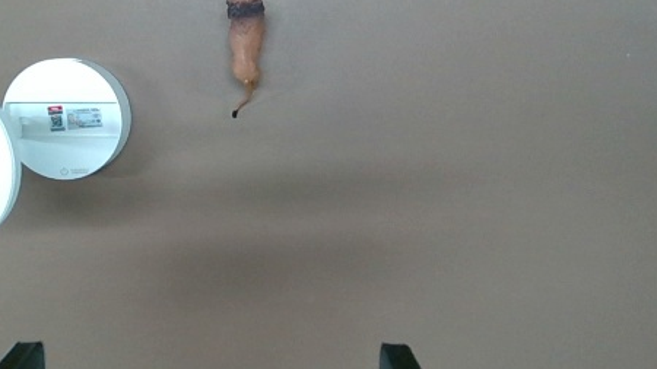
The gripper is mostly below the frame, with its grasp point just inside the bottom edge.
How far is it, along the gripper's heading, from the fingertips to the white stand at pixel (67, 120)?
Something like 0.391 m.

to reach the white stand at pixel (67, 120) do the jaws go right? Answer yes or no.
no

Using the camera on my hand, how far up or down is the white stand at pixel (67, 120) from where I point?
A correction of 0.051 m up.

